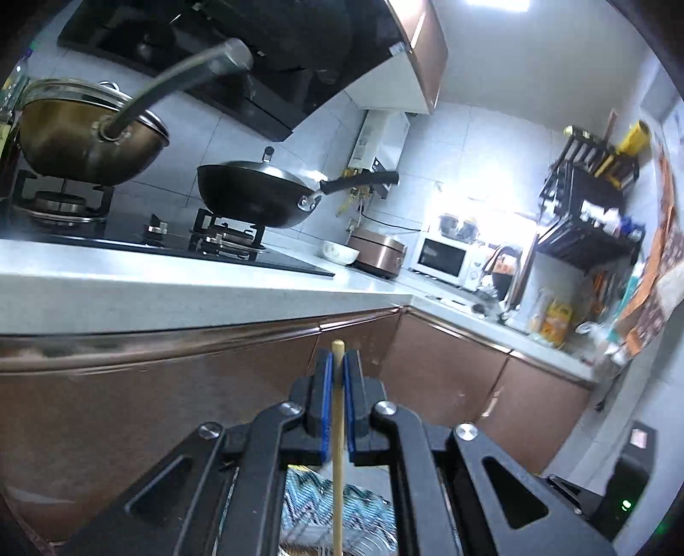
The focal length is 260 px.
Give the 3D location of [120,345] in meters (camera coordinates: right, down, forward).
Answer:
(-0.179, 0.047, 0.157)

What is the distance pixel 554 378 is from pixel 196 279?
1107 millimetres

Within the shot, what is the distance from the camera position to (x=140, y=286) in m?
0.160

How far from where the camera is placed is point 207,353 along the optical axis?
9.82 inches

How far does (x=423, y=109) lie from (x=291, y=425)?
1343 millimetres

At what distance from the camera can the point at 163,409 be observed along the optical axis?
8.30 inches

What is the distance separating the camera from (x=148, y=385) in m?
0.190

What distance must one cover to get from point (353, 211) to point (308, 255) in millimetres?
510

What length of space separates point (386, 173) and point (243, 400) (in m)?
0.468

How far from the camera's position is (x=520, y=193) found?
4.028 feet

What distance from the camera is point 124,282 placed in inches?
5.79

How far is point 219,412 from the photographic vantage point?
292 mm

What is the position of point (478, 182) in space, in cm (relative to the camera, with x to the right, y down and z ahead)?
(85.8, -64.9, 135.6)

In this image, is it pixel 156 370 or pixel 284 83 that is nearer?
pixel 156 370

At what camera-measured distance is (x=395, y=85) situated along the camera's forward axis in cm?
88.0

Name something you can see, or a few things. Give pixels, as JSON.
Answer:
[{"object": "single wooden chopstick", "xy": [338, 449]}]

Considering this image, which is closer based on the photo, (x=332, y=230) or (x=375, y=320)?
(x=375, y=320)

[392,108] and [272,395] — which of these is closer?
[272,395]
